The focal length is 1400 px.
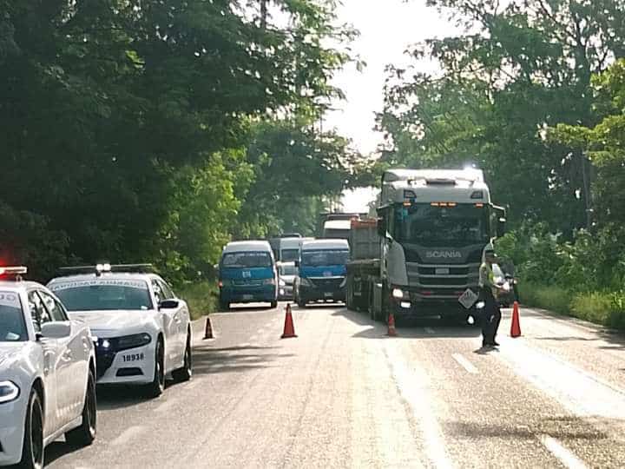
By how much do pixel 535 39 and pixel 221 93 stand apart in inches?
1329

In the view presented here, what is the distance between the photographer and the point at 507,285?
142 ft

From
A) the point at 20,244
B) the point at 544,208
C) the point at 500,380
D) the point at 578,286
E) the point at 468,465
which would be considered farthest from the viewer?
the point at 544,208

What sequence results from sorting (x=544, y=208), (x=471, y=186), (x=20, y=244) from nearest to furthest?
(x=20, y=244), (x=471, y=186), (x=544, y=208)

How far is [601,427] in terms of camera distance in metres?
13.6

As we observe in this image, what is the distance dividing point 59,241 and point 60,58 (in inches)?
143

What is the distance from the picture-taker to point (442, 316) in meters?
33.6

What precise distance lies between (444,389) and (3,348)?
788 cm

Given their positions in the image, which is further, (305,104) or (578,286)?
(578,286)

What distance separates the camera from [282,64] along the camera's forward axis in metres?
27.7

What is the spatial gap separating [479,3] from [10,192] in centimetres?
3794

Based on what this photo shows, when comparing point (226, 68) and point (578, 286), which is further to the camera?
point (578, 286)

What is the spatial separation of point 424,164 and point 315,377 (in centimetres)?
6081

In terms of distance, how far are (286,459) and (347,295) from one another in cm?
3102

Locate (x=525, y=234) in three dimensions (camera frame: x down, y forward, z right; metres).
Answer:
(-0.02, 60.34, 9.22)

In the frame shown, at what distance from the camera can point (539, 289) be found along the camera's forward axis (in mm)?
46438

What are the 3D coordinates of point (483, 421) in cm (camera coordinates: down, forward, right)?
(190, 1414, 173)

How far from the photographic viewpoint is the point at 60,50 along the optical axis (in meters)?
26.2

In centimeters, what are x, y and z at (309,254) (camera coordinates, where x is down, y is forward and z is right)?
(70, 4788, -10)

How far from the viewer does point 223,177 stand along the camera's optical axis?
54.4 m

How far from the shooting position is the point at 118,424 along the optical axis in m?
14.2

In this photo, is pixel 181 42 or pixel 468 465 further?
pixel 181 42

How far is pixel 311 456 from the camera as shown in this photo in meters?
11.8
